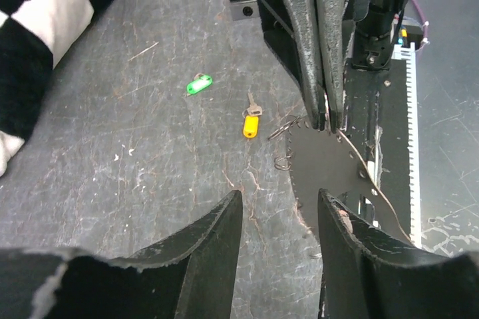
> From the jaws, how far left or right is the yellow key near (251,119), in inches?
1.9 in to the left.
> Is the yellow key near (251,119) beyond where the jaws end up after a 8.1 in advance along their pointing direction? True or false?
True.
